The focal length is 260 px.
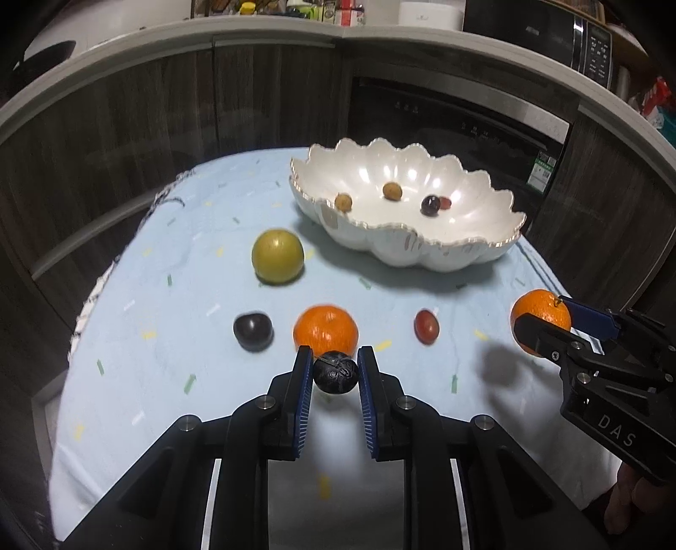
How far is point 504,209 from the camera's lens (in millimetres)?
271

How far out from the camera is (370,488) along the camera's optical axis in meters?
0.12

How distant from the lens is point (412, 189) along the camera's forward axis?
1.217 ft

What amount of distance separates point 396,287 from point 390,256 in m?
0.04

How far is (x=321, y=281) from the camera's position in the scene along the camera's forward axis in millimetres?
240

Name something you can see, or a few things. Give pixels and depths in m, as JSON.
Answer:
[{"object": "dark plum", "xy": [253, 331], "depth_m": 0.175}, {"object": "red grape tomato", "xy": [427, 326], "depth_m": 0.194}, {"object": "small dark wrinkled fruit", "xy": [336, 372], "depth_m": 0.110}, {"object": "green round fruit", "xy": [277, 255], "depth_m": 0.214}]

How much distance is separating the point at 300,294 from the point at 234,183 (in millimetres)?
262

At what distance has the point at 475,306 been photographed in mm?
228

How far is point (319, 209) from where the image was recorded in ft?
0.71

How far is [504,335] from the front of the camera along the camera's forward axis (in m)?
0.20

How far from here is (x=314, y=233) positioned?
0.29 m

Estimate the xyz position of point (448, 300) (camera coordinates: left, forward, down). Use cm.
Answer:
(-11.0, 23.3, 1.2)

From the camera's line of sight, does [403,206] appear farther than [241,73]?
No

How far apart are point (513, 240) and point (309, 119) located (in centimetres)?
68.2

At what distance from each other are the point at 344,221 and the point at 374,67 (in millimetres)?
640

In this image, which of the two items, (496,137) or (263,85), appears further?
(263,85)

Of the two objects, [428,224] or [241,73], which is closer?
[428,224]

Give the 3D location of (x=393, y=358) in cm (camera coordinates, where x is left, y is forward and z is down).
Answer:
(-4.5, 18.7, 5.4)
